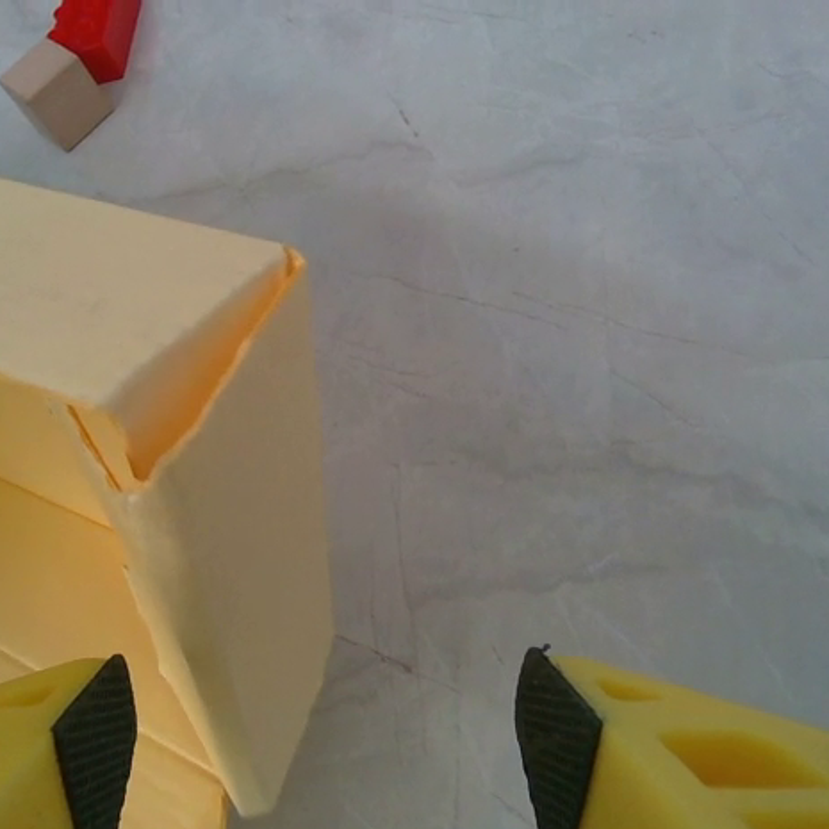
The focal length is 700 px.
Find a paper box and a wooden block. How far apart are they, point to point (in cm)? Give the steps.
Paper box: pixel (15, 444), depth ≈ 18.5 cm
Wooden block: pixel (50, 84), depth ≈ 29.7 cm
Offset across the image ≈ 15.5 cm
Depth offset = 29.7 - 18.5 = 11.2 cm
Distance = √(offset across the image² + depth offset²) = √(15.5² + 11.2²) = 19.1 cm
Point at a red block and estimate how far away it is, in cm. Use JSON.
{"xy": [95, 27], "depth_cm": 32.0}
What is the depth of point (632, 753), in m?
0.063
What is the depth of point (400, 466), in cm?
20.9
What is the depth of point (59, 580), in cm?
18.7
